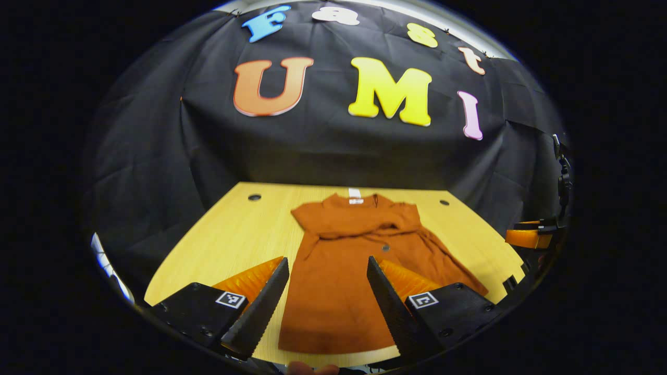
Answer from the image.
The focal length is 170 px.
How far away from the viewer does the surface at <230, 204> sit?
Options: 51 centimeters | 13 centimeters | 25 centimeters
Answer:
51 centimeters
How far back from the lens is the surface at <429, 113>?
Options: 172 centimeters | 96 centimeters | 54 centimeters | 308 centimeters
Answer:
54 centimeters
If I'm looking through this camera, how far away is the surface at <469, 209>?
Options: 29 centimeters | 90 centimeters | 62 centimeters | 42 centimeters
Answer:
62 centimeters
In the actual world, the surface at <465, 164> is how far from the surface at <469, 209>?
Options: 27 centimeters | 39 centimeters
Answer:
27 centimeters
